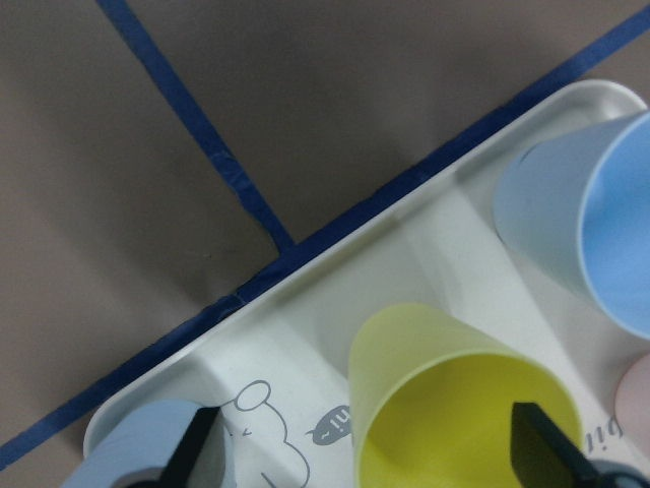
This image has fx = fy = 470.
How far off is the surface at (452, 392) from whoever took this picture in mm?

219

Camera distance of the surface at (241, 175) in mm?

210

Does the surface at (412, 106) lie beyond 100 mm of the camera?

Yes

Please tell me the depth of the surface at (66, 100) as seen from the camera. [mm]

197

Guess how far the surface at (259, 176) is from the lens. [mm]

211

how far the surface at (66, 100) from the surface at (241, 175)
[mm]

78

